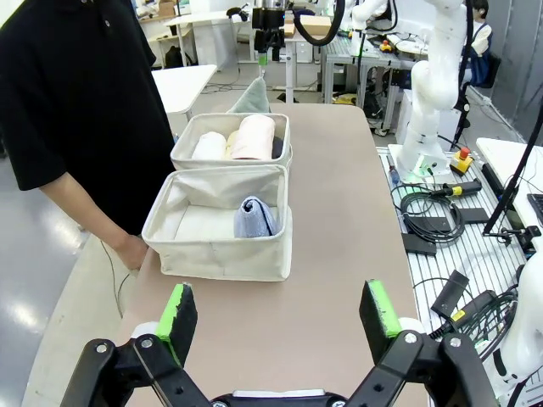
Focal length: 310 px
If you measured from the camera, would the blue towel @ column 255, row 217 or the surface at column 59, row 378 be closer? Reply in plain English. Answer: Of the blue towel @ column 255, row 217 and the surface at column 59, row 378, the shallower in depth is the blue towel @ column 255, row 217.
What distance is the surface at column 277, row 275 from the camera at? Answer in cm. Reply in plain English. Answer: The surface at column 277, row 275 has a depth from the camera of 60.3 cm.
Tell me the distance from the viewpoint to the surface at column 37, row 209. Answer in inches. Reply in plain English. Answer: From where the picture was taken, the surface at column 37, row 209 is about 84.5 in away.
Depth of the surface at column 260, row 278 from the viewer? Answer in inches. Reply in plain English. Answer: Looking through the camera, the surface at column 260, row 278 is about 24.1 in away.
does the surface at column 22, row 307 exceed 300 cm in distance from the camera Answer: No.
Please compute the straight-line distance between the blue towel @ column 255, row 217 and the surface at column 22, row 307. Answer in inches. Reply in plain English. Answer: Taking depth into account, the blue towel @ column 255, row 217 and the surface at column 22, row 307 are 78.8 in apart.
